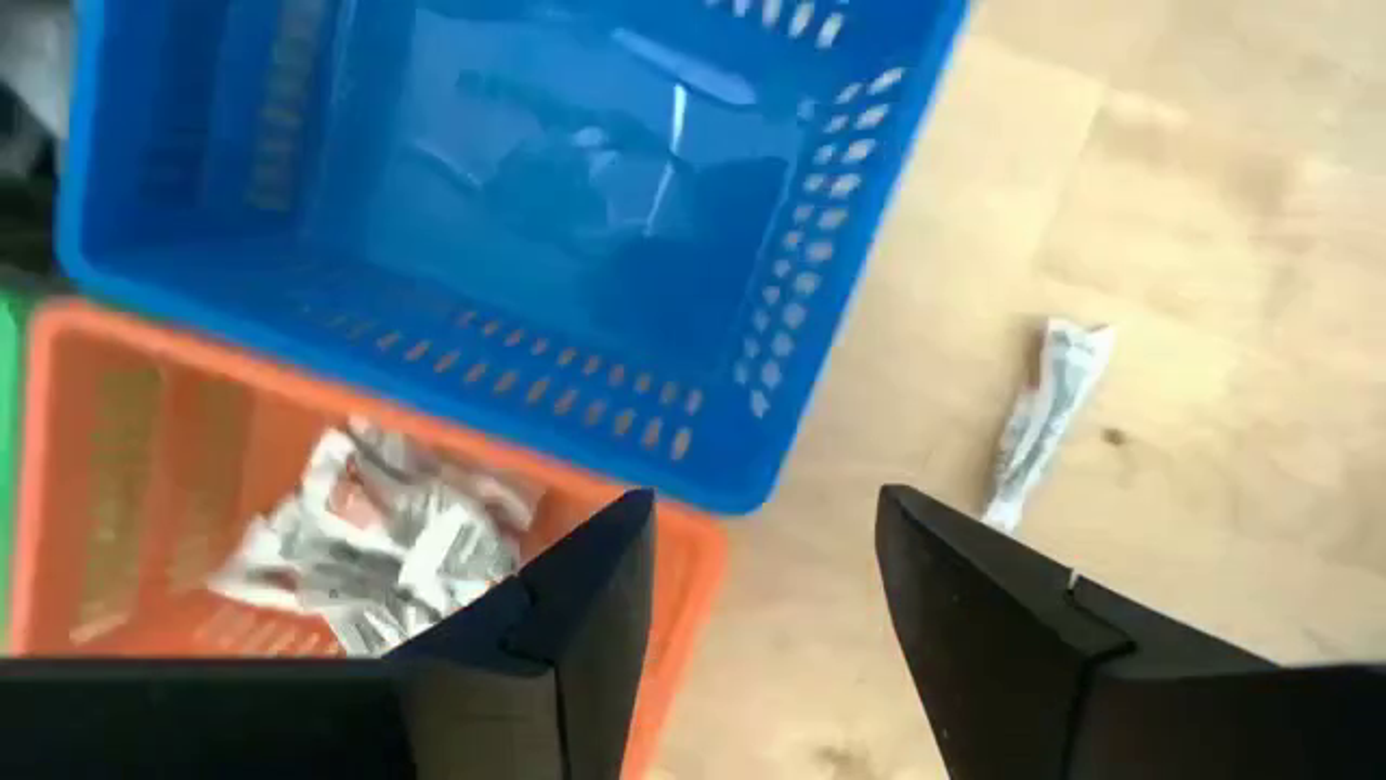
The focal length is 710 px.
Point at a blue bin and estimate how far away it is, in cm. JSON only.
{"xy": [542, 196], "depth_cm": 18.5}
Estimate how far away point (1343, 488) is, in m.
0.190
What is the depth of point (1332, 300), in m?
0.178
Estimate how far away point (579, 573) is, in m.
0.075
